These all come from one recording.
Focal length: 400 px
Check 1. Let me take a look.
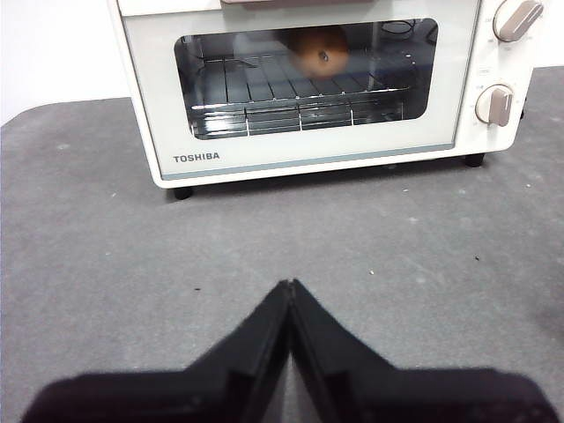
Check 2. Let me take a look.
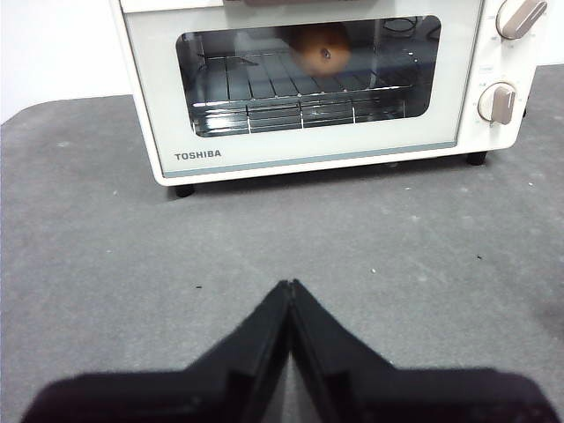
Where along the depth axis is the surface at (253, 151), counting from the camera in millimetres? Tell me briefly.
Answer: Roughly 375 millimetres.
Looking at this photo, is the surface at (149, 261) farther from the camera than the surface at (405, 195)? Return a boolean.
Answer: False
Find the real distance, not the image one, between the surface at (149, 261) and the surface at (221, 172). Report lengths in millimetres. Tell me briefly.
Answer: Somewhere around 107 millimetres.
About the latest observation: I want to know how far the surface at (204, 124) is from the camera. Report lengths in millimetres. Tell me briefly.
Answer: The depth is 357 millimetres.
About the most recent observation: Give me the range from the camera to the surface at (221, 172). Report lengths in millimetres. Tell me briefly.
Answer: It's roughly 378 millimetres from the lens.
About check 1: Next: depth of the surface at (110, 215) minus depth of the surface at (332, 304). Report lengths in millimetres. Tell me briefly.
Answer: 112 millimetres farther.
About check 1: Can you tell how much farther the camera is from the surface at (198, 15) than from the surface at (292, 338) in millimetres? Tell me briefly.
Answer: That's about 195 millimetres.
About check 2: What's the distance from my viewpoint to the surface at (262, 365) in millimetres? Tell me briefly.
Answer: Looks like 80 millimetres.
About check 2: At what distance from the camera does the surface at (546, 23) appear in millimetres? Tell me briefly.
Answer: 337 millimetres, roughly.
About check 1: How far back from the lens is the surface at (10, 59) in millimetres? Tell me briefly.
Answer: Roughly 673 millimetres from the viewpoint.
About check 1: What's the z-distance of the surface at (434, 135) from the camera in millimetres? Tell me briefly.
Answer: The depth is 391 millimetres.
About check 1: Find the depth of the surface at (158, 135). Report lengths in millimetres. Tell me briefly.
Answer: That's 356 millimetres.
